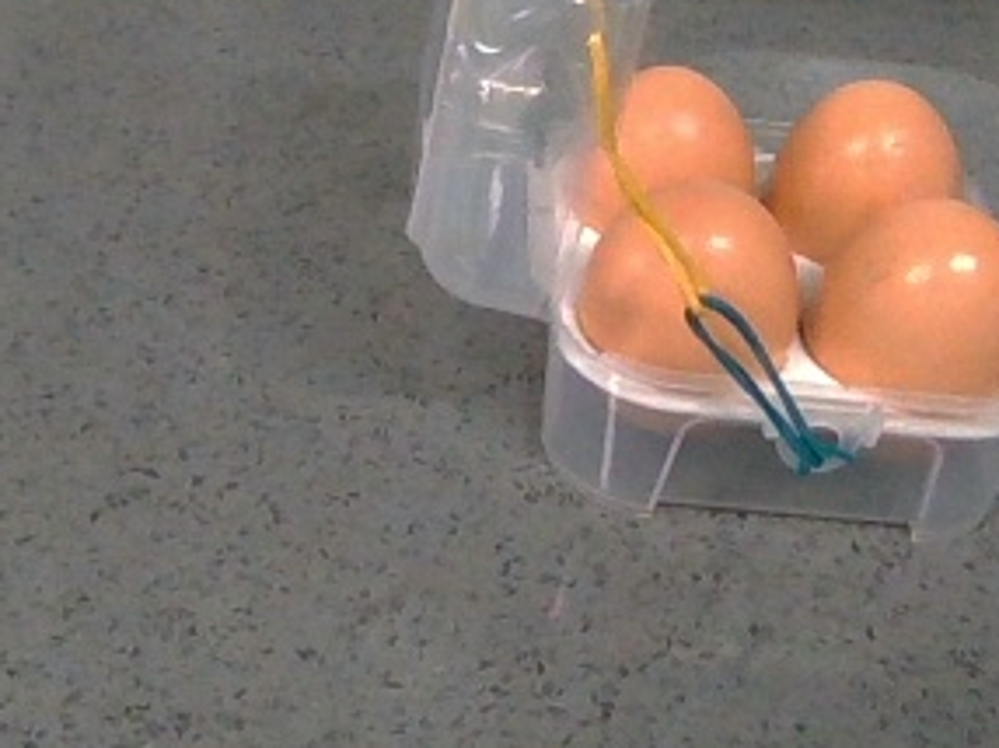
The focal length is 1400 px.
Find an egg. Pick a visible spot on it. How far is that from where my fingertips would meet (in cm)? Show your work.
Where the fingertips would meet: pixel (470, 487), depth ≈ 10.2 cm
Egg: pixel (927, 295), depth ≈ 26.8 cm
Ahead = object depth - fingertip depth = 26.8 - 10.2 = 16.6 cm
Right of the fingertips ≈ 10.3 cm
Down from the fingertips ≈ -0.2 cm
Total distance = sqrt(ahead^2 + right^2 + down^2) = sqrt(16.6^2 + 10.3^2 + (-0.2)^2) = 19.5 cm
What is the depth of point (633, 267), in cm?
27.7
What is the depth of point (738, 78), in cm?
46.2
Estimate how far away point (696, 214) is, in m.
0.279
